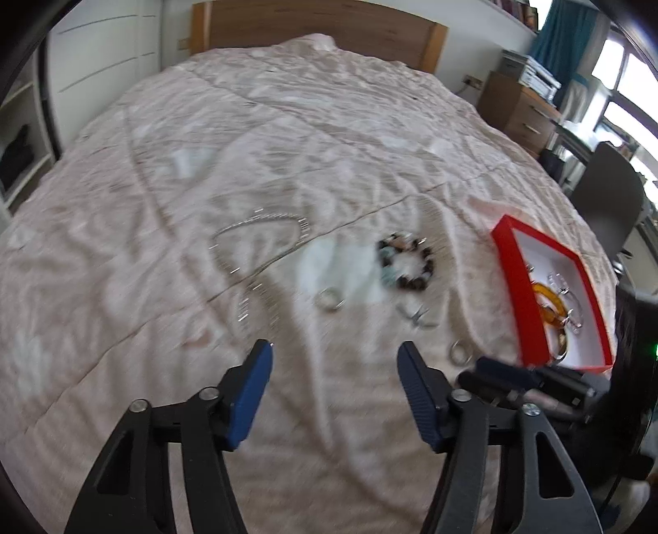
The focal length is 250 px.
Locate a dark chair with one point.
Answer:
[609, 201]

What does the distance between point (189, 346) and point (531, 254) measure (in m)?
0.424

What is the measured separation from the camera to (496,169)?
0.462m

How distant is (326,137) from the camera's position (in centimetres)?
35.1

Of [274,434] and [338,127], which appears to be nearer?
[274,434]

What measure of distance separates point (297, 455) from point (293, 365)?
0.203ft

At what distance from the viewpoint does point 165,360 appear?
0.449ft

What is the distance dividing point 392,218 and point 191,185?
0.756 ft

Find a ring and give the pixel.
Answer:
(330, 299)

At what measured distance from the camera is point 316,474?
127 millimetres

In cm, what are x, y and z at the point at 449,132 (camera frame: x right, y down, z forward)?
(30.3, -38.8, 53.6)

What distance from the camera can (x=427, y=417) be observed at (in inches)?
2.71

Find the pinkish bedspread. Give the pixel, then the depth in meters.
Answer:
(288, 144), 0.317 meters

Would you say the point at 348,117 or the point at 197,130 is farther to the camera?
the point at 348,117

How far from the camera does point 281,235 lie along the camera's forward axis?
222 mm

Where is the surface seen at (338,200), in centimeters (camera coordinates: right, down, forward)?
(0.4, -8.3, 26.0)

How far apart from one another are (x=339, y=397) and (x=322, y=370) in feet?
0.071

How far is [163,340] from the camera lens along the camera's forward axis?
143 mm

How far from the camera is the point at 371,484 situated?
0.414ft

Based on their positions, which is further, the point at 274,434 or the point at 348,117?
the point at 348,117
